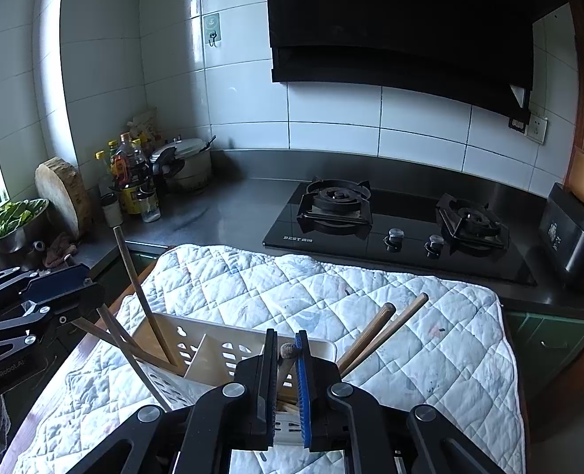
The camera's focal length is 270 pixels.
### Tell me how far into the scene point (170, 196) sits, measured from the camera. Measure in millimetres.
Its depth is about 960 mm.

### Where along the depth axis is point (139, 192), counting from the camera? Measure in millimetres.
757 mm, roughly.

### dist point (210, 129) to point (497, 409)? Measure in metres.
I get 1.223 m.

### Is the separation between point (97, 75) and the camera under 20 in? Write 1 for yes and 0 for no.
0

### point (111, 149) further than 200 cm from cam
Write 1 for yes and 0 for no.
0

